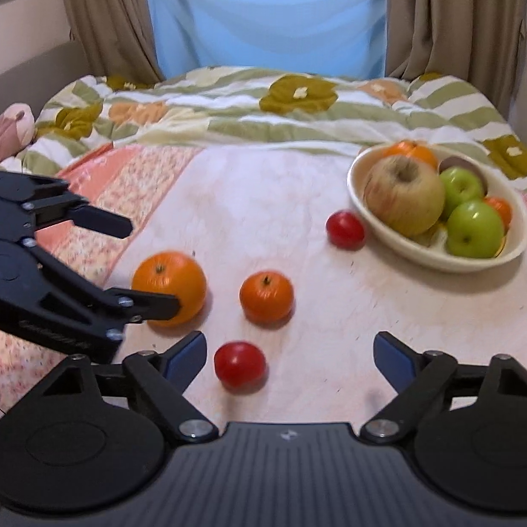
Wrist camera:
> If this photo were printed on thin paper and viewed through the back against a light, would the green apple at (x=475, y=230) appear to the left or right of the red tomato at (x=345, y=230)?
left
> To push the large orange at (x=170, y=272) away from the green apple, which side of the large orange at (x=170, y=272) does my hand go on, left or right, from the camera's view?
right
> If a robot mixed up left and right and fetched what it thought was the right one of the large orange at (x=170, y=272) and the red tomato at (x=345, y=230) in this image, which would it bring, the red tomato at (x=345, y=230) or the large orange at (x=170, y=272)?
the large orange
